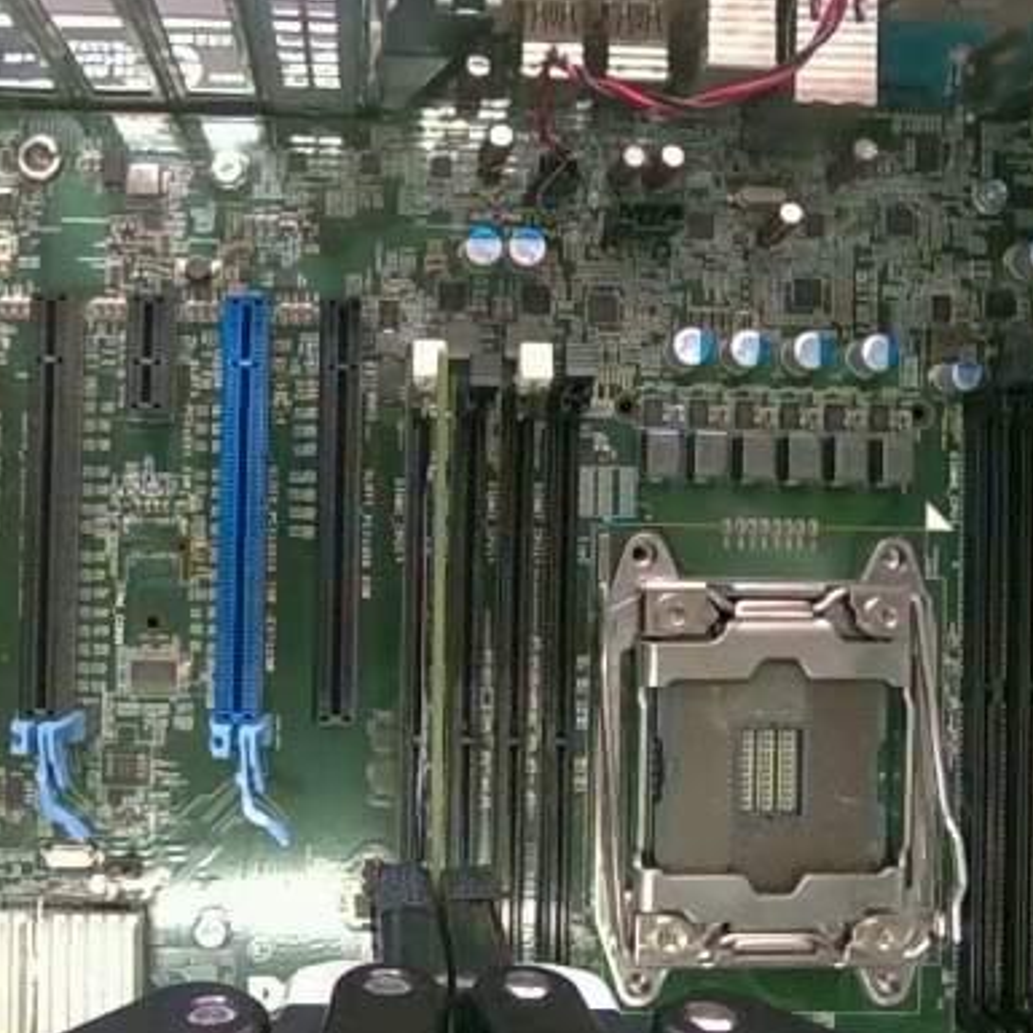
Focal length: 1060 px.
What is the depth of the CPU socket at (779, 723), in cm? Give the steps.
Physical size ≈ 8.3 cm
Edge pixels: (779, 583), (779, 964)
Apparent size = 964 − 583 = 381 px
Depth = focal length × physical size ÷ apparent size = 1060 × 8.3 ÷ 381 = 23.1 cm
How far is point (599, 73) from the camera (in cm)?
22.4
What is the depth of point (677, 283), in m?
0.236
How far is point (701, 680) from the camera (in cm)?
23.0
